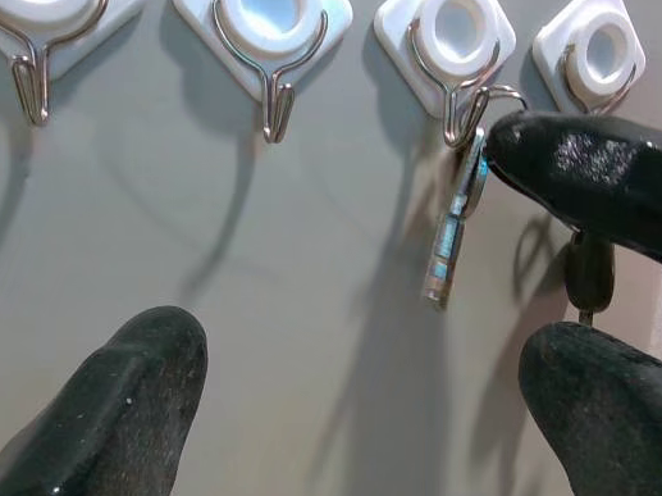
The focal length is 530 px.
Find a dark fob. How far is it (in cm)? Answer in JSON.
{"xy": [589, 274], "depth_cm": 18.8}
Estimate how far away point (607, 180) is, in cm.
13.9
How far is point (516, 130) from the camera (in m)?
0.147
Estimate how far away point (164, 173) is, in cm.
14.8
